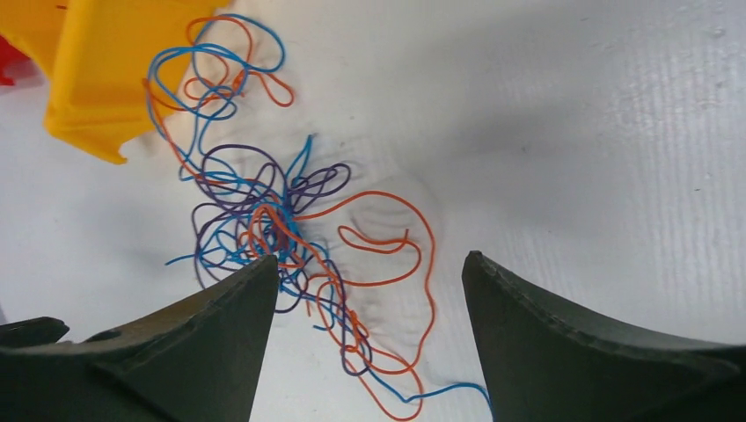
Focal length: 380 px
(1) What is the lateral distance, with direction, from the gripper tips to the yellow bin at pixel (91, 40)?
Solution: 13.8 centimeters left.
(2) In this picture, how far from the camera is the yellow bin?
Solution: 19.0 centimeters.
